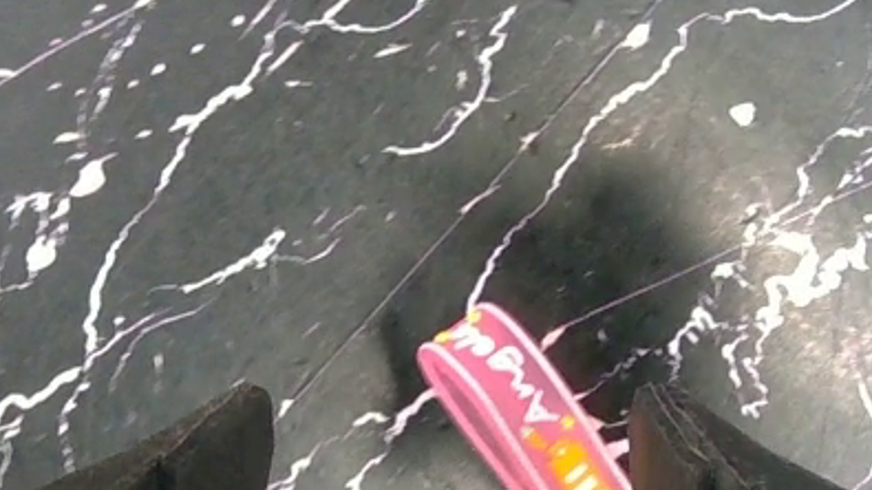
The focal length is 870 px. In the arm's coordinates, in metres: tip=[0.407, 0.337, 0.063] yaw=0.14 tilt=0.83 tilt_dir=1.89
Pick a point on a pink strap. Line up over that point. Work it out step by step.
Pink strap: at (486, 369)
Going straight down, the gripper lands at: (472, 380)
Error right in the image ≈ 0.002 m
Error up in the image ≈ 0.002 m
Image right, in the arm's axes = (cos(yaw), sin(yaw)) = (cos(0.14), sin(0.14)) = (0.990, 0.140)
Image up, in the arm's axes = (-sin(yaw), cos(yaw)) = (-0.140, 0.990)
Move = error right × image right + error up × image up = 0.002 × (0.990, 0.140) + 0.002 × (-0.140, 0.990) = (0.002, 0.002) m
Goal = tip + move = (0.407, 0.337) + (0.002, 0.002) = (0.409, 0.339) m
Length of the move = √(0.002² + 0.002²) = 0.003 m
Lined up already (within 0.02 m)? 0.003 < 0.02, so yes
